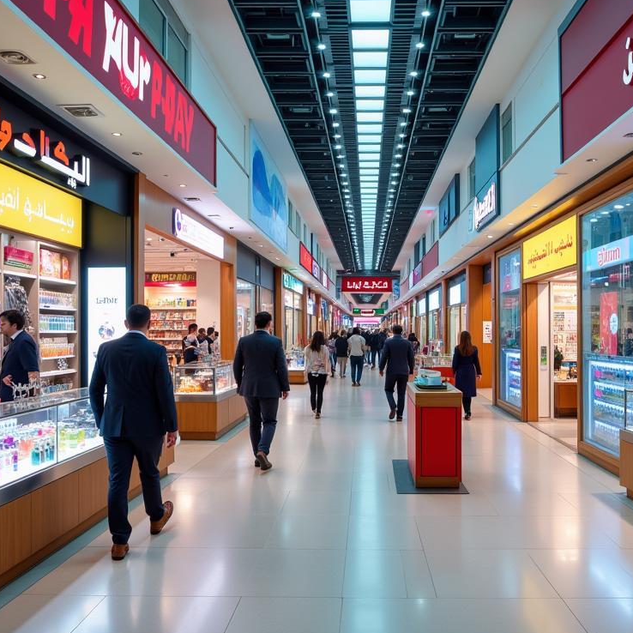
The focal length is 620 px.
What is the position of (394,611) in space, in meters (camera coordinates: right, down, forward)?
(0.42, 1.58, 3.32)

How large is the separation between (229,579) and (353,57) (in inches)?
298

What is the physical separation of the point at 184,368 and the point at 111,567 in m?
4.71

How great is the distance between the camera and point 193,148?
7484 millimetres

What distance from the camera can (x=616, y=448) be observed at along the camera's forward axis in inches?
263

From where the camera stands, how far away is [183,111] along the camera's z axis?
7063 mm

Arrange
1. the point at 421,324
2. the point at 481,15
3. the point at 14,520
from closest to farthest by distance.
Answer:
the point at 14,520 → the point at 481,15 → the point at 421,324

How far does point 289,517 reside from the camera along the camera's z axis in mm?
5067

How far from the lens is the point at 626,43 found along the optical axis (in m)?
4.83

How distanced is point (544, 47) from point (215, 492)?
21.4 ft

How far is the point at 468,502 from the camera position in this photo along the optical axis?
5.49 metres

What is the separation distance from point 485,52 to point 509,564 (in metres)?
6.76

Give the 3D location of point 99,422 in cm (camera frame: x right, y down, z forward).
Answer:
(-150, 73, 439)

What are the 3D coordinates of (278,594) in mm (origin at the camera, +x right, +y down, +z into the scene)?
(-213, 1590, 3575)

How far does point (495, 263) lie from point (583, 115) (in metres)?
7.63

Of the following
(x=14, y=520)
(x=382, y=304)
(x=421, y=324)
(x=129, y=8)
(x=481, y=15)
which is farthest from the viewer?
(x=382, y=304)

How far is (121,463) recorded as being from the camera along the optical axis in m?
4.31

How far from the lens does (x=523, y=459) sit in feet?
24.1

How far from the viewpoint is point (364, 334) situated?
32.6 m

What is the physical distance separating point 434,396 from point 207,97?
537 centimetres

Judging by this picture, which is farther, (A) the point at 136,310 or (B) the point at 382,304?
(B) the point at 382,304
